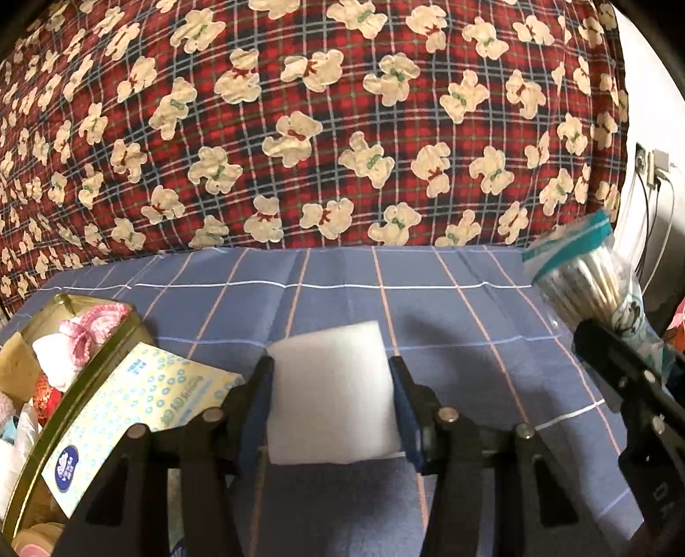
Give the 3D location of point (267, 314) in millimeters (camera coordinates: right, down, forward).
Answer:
(-72, 34, 254)

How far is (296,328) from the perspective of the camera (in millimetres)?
236

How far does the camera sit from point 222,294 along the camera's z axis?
0.928 feet

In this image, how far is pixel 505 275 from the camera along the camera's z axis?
315 mm

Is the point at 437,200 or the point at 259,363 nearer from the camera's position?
the point at 259,363

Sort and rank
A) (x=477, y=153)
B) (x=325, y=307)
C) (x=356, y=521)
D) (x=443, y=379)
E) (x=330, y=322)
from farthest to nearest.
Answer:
(x=477, y=153), (x=325, y=307), (x=330, y=322), (x=443, y=379), (x=356, y=521)

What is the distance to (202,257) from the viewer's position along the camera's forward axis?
1.163 ft

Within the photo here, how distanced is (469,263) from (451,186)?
0.112m

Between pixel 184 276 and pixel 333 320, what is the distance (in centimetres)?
22.0

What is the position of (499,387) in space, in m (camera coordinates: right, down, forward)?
(0.124, 0.082, 0.172)

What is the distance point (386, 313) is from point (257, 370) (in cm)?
17.3

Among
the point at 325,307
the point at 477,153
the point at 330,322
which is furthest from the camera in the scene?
the point at 477,153

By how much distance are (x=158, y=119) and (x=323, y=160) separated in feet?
0.775

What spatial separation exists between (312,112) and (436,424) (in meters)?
0.332

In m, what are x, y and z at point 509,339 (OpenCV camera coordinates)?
(0.159, 0.055, 0.215)

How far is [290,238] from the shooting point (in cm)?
38.7

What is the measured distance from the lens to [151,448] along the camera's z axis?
0.055 metres

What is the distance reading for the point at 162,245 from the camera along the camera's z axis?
365 mm

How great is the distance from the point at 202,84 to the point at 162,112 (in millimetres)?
64

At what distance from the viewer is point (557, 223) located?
367 millimetres

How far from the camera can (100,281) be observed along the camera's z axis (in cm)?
31.7

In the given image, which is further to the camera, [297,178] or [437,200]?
[437,200]
